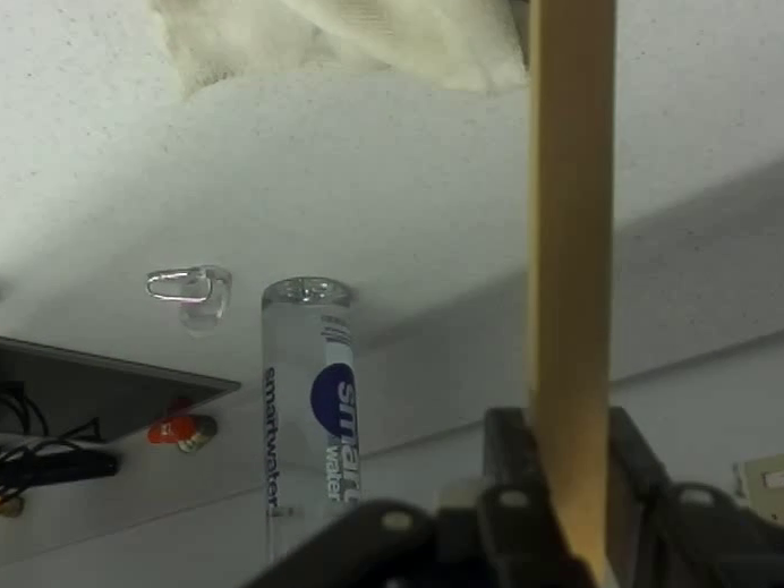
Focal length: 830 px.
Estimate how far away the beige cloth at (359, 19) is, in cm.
39.0
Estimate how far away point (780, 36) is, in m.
0.44
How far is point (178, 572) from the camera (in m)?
1.06
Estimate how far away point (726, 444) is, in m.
0.58
